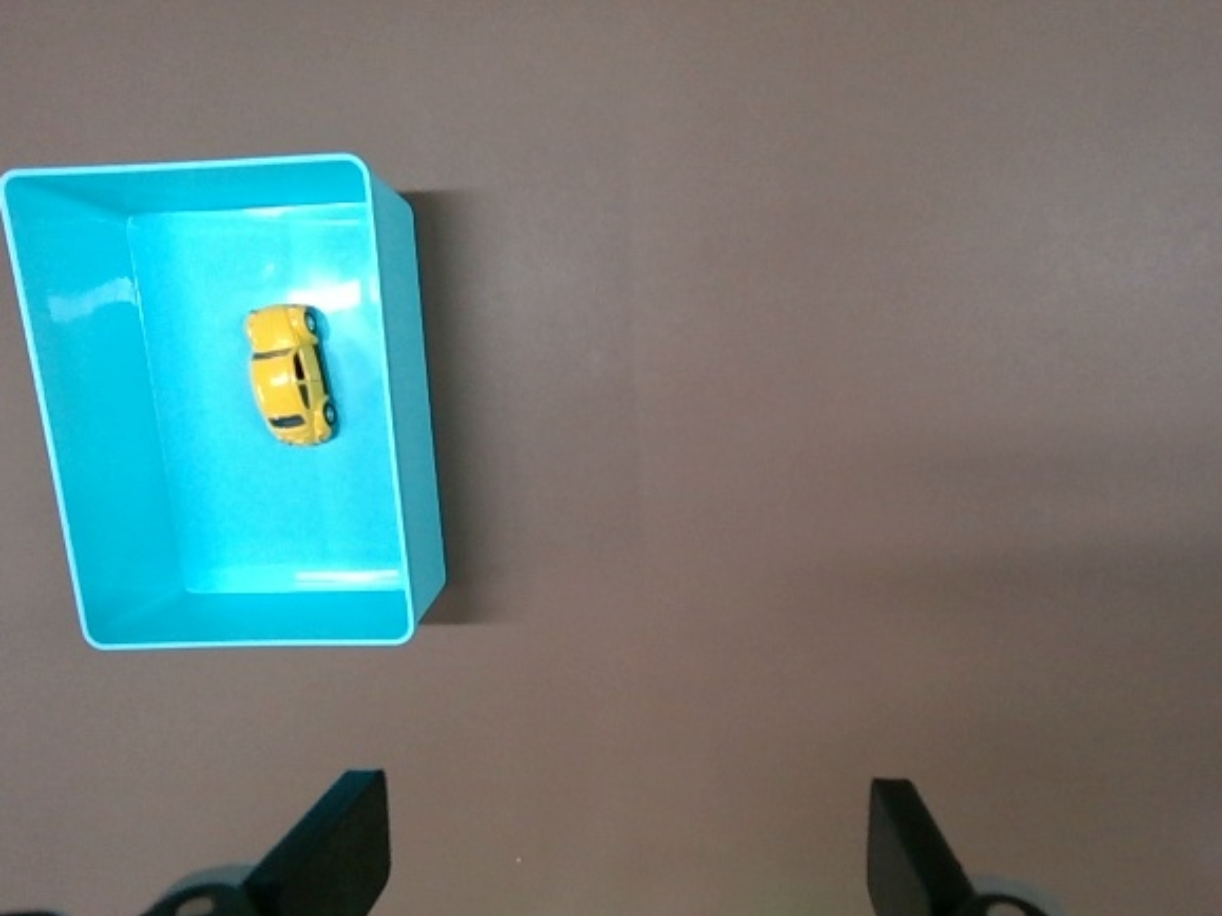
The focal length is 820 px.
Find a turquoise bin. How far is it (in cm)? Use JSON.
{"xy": [214, 537], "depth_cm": 66.1}
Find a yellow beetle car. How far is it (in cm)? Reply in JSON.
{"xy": [292, 395], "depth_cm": 59.6}
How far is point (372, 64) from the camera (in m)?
0.584
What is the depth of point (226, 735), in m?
0.696
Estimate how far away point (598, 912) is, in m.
0.718
